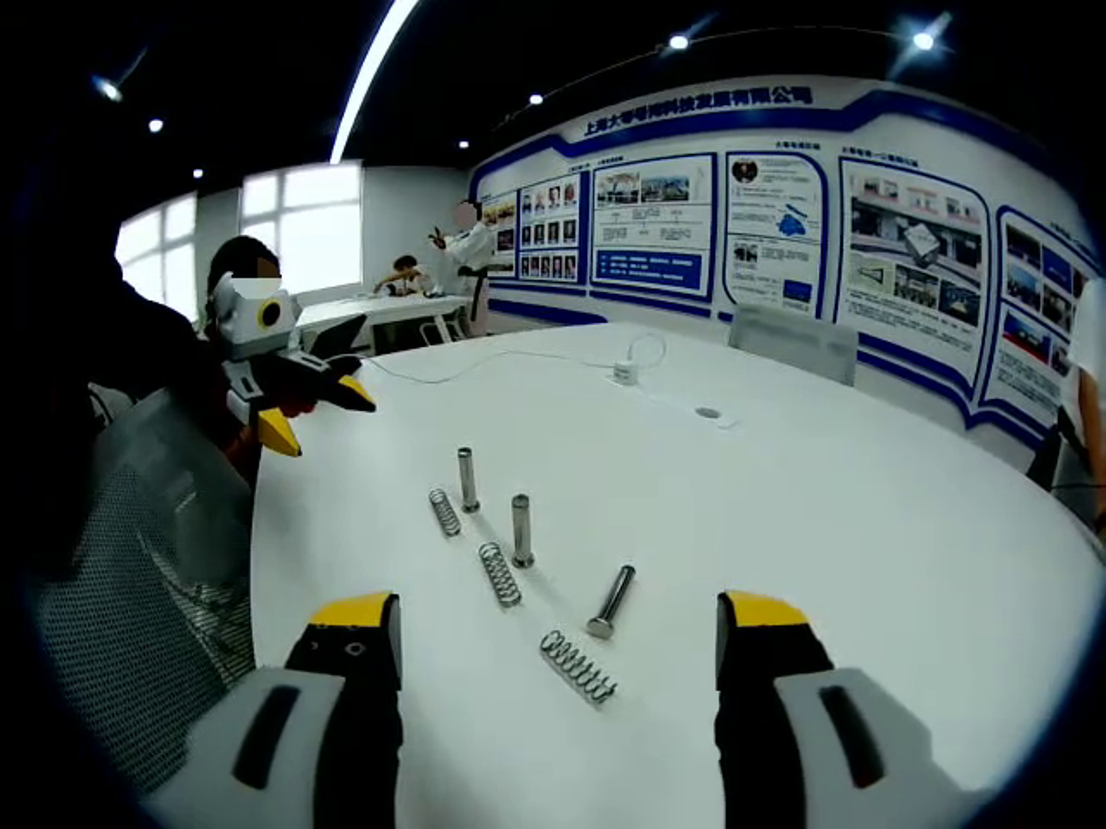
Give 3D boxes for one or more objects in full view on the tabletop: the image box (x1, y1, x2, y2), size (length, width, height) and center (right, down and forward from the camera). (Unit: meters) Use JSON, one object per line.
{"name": "metal pin", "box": [586, 565, 636, 639], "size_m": [0.056, 0.014, 0.016], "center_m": [0.039, 0.121, 0.212]}
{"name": "metal pin", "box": [512, 494, 534, 568], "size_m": [0.014, 0.011, 0.057], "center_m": [-0.020, 0.085, 0.242]}

